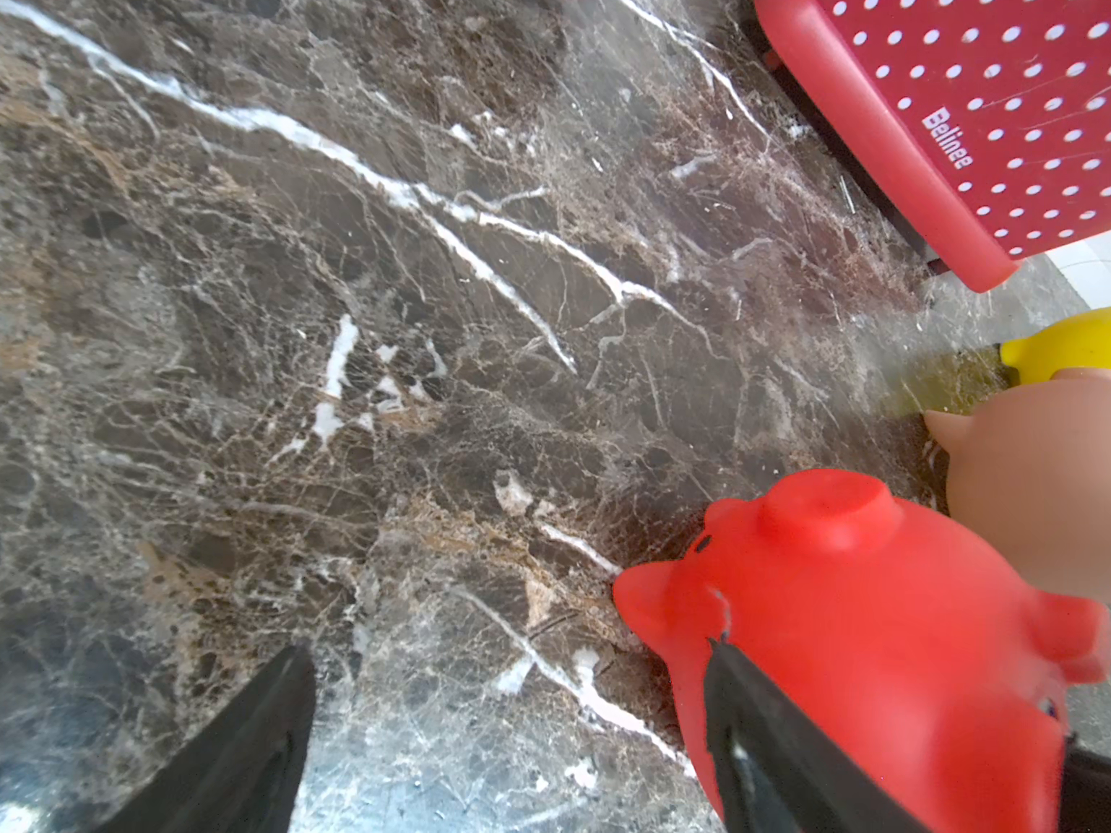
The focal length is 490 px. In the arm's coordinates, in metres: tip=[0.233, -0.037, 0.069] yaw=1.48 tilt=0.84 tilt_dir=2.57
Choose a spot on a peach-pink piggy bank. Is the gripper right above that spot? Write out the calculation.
Peach-pink piggy bank: at (1078, 458)
Going straight down, the gripper lands at: (411, 623)
Offset right in the picture ≈ 0.328 m
Offset up in the picture ≈ 0.058 m
Picture right, in the arm's axes = (cos(yaw), sin(yaw)) = (cos(1.48), sin(1.48)) = (0.091, 0.996)
Picture up, in the arm's axes = (-sin(yaw), cos(yaw)) = (-0.996, 0.091)
Move = offset right × picture right + offset up × picture up = 0.328 × (0.091, 0.996) + 0.058 × (-0.996, 0.091) = (-0.028, 0.332) m
New position = tip + move = (0.233, -0.037) + (-0.028, 0.332) = (0.205, 0.295) m
Length of the move = √((-0.028)² + 0.332²) = 0.333 m
Lined up (within 0.02 m)? 0.333 ≥ 0.02, so no
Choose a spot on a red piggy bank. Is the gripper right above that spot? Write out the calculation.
Red piggy bank: at (866, 600)
Going straight down, the gripper lands at: (411, 623)
Offset right in the picture ≈ 0.092 m
Offset up in the picture ≈ 0.009 m
Picture right, in the arm's axes = (cos(yaw), sin(yaw)) = (cos(1.48), sin(1.48)) = (0.091, 0.996)
Picture up, in the arm's axes = (-sin(yaw), cos(yaw)) = (-0.996, 0.091)
Move = offset right × picture right + offset up × picture up = 0.092 × (0.091, 0.996) + 0.009 × (-0.996, 0.091) = (-0.001, 0.092) m
New position = tip + move = (0.233, -0.037) + (-0.001, 0.092) = (0.232, 0.055) m
Length of the move = √((-0.001)² + 0.092²) = 0.092 m
Lined up (within 0.02 m)? 0.092 ≥ 0.02, so no
